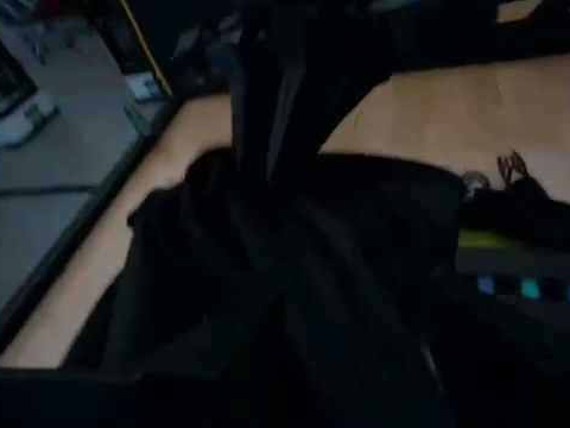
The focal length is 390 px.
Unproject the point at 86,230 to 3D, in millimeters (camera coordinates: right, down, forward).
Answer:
(-242, 20, 484)

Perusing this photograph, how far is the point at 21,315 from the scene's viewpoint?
40.8 cm

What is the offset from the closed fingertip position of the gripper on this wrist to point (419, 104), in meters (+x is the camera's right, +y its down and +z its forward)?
(0.153, -0.158, 0.365)

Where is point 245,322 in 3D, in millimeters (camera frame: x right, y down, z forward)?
(-7, 20, 72)

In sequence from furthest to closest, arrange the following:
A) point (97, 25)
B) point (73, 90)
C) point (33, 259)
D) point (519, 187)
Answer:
point (73, 90) → point (97, 25) → point (33, 259) → point (519, 187)

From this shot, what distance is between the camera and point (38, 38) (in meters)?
4.129

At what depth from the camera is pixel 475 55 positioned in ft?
1.629

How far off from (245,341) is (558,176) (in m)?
0.383

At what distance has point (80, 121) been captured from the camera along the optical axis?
3030mm

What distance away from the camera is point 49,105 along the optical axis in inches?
129.07

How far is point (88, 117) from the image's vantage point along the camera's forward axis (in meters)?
3.044

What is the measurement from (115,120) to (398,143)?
2850 millimetres

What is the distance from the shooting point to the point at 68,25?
4.070 m

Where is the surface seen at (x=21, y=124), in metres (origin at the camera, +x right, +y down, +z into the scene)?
(-2.001, -0.684, 3.049)

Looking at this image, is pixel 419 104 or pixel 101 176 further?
pixel 101 176

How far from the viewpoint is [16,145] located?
304.1 cm

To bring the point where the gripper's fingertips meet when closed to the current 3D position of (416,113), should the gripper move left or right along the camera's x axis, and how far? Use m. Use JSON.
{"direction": "right", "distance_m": 0.144}

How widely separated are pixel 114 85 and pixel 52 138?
0.728 metres

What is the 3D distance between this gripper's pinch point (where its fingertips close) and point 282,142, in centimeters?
9.3

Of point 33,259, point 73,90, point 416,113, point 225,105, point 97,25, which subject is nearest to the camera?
point 416,113

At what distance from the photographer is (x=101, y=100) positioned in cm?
319.5

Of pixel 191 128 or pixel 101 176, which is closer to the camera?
pixel 191 128

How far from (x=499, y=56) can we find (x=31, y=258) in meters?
2.226

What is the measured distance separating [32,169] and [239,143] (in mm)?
3004

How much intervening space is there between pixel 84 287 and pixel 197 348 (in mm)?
411

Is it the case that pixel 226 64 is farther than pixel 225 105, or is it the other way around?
pixel 225 105

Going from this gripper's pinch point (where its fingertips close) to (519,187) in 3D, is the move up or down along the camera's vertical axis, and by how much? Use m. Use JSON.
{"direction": "up", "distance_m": 0.045}
